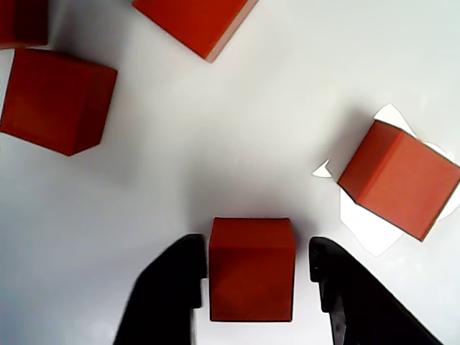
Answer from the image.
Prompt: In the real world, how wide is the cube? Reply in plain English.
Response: That'd be about 2.0 centimetres.

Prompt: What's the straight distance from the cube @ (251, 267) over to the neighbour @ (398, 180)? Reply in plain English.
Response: That's roughly 4.1 centimetres.

